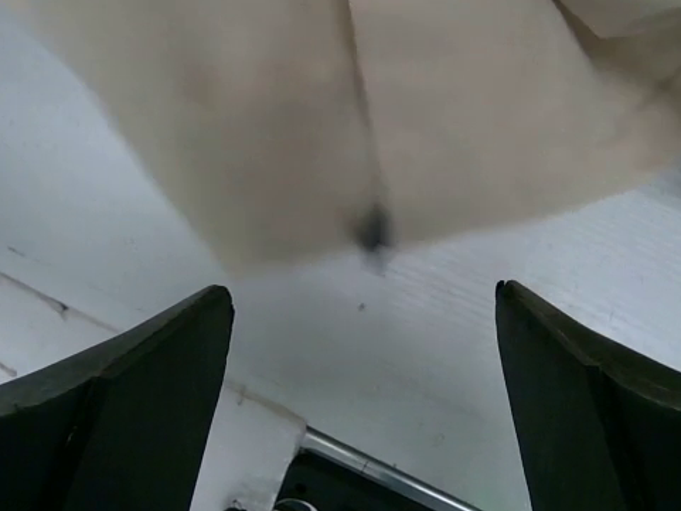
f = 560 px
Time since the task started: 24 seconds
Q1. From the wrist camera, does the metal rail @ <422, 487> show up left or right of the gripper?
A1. Right, that's it.

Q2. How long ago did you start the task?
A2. 24 seconds

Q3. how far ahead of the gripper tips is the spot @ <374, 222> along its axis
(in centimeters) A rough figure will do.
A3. Around 8 centimeters to go.

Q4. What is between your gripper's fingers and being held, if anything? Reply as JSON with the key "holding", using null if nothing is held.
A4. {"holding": null}

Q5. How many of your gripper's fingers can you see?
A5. You can see two gripper fingers.

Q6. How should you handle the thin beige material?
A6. Pinch it gently, without tearing it.

